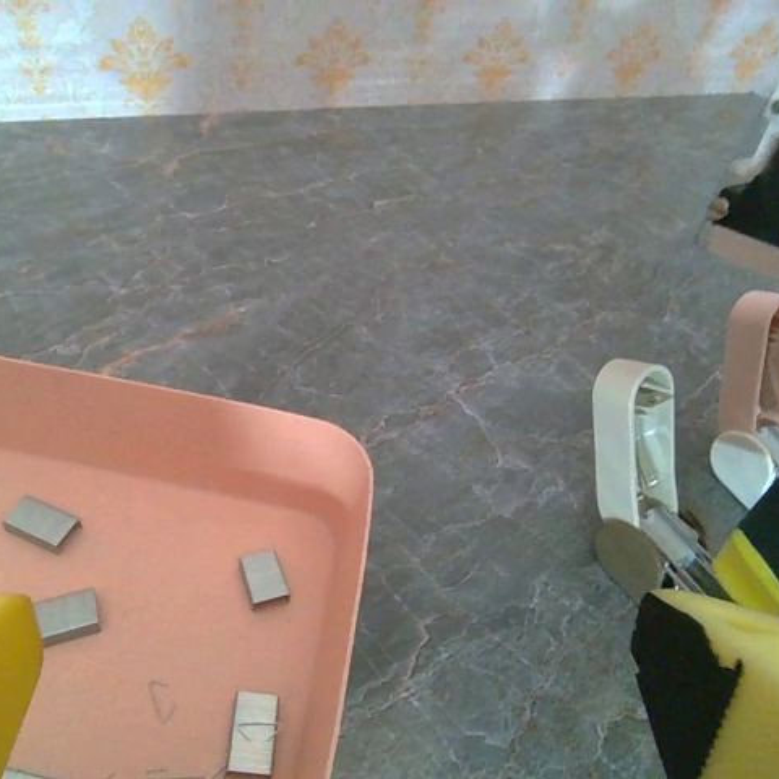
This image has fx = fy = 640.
### Along the viewing direction, how far away is the salmon-pink tray @ (327,487)? Measure in m.
0.222 m

### What lateral offset do the fingertips have to make up to be aligned with the salmon-pink tray @ (327,487)? Measure in m.
left: 0.001 m

